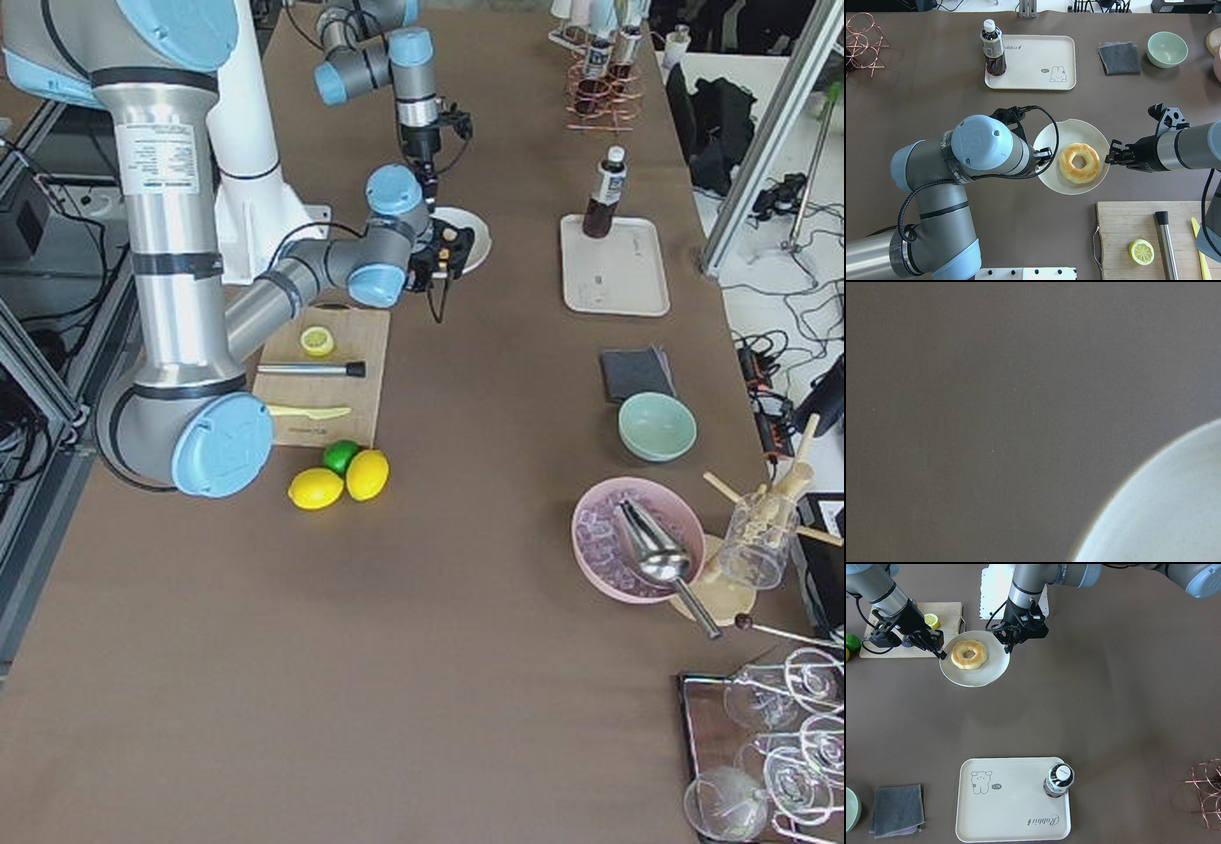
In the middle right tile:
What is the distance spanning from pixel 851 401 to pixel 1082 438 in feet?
0.492

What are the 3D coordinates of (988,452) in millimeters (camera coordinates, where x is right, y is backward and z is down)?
(-29, -277, 20)

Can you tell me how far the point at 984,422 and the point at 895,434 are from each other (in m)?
0.056

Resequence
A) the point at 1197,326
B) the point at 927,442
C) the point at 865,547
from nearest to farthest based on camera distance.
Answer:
the point at 865,547, the point at 927,442, the point at 1197,326

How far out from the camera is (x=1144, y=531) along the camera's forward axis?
176 millimetres

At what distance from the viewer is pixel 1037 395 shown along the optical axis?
0.294 meters

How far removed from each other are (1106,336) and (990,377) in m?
0.091

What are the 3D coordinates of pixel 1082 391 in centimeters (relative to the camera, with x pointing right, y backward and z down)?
(3.3, -30.6, -2.1)

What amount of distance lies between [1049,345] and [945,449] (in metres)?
0.100

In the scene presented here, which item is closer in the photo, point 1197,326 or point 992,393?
point 992,393

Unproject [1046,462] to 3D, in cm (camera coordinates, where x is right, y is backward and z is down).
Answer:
(0.9, -29.0, 2.7)

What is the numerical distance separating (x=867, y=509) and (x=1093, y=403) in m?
0.163

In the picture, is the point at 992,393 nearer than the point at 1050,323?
Yes

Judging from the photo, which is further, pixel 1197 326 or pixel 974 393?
pixel 1197 326

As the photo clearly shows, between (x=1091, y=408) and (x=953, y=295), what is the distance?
117 millimetres

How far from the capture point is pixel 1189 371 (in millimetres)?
340

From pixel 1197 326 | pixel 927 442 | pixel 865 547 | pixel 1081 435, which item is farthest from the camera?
pixel 1197 326

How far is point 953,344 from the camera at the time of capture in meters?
0.279

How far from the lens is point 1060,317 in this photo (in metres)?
0.308

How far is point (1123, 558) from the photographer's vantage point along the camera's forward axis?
0.566ft

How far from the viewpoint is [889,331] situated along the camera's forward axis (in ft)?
0.874

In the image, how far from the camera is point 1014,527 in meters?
0.277

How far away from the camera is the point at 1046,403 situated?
0.296 m
